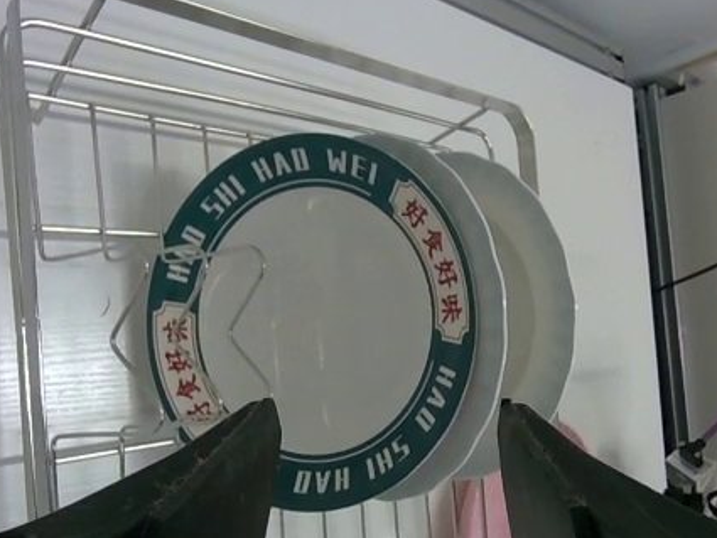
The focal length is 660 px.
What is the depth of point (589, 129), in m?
0.712
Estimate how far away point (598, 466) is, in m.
0.101
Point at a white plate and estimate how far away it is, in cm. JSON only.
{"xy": [540, 304], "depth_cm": 32.5}
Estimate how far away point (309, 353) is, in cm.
32.3
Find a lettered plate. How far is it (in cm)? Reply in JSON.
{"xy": [316, 284], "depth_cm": 32.3}
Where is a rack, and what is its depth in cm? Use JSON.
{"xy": [125, 102], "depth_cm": 35.6}
